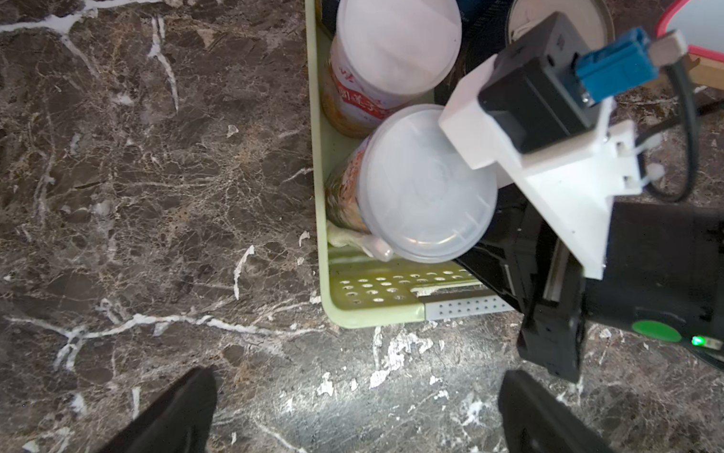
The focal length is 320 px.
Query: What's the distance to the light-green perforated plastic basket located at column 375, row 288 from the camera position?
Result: It's roughly 24.0 centimeters from the lens.
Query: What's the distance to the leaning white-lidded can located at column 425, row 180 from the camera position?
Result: It's roughly 13.9 centimeters from the lens.
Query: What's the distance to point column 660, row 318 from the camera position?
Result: It's roughly 14.1 centimeters from the lens.
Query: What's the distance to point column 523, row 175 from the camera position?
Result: It's roughly 12.2 centimeters from the lens.
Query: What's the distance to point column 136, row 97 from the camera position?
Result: It's roughly 24.2 centimeters from the lens.
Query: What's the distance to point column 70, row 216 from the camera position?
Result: It's roughly 23.7 centimeters from the lens.
